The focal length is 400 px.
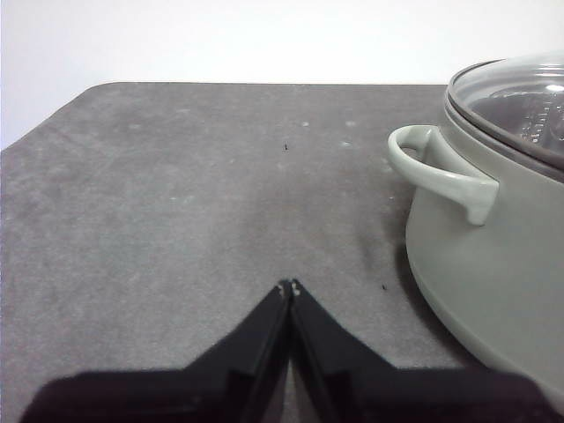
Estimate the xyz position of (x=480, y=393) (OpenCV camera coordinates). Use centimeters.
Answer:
(2.5, 2.4, 5.3)

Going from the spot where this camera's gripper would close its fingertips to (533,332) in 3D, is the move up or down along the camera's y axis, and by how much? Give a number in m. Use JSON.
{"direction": "down", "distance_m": 0.029}

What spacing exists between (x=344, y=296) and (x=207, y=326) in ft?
0.32

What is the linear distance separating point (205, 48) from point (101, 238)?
1.565 ft

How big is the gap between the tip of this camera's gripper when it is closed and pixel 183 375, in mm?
78

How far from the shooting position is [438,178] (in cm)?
19.0

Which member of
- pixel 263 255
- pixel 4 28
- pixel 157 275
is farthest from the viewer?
pixel 4 28

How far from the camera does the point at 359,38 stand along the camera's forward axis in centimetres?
70.2

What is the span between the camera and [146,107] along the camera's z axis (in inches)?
24.81

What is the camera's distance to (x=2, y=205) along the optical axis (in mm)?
388

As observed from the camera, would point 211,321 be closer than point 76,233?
Yes

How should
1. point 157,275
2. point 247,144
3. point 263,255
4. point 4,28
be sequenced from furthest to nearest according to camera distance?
point 4,28 > point 247,144 > point 263,255 > point 157,275

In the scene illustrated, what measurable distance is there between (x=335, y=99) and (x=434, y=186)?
0.51 metres

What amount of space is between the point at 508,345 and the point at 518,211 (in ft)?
0.23

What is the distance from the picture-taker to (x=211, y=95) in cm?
67.8

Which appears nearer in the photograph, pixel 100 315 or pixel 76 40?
pixel 100 315

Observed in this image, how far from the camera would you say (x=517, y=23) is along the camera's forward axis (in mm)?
692

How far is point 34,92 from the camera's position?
737 millimetres

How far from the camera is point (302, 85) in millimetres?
725

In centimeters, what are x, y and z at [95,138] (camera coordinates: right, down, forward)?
(-25.1, -9.5, 52.4)

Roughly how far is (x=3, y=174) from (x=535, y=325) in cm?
50.6

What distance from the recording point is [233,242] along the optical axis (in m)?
0.34

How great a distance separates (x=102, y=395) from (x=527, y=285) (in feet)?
0.61

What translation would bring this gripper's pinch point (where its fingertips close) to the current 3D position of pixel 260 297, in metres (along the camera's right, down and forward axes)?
(-0.020, 0.035, 0.157)

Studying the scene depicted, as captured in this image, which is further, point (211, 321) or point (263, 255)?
point (263, 255)

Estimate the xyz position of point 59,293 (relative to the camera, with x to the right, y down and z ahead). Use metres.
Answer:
(-0.166, 0.059, 0.291)

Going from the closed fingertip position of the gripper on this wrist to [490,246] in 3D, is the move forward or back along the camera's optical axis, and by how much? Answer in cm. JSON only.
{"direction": "forward", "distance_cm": 6.3}
